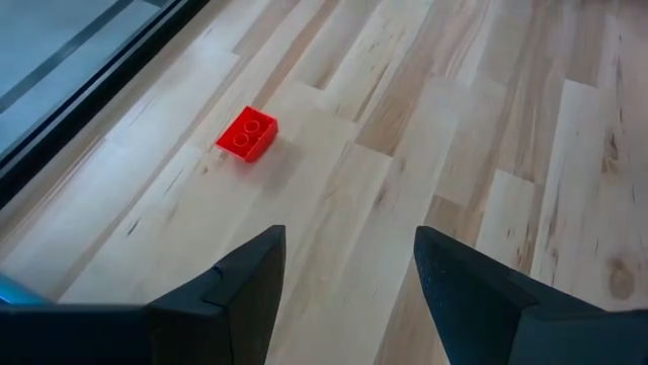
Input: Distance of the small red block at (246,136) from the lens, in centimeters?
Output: 27.7
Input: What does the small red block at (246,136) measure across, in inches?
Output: 1.4
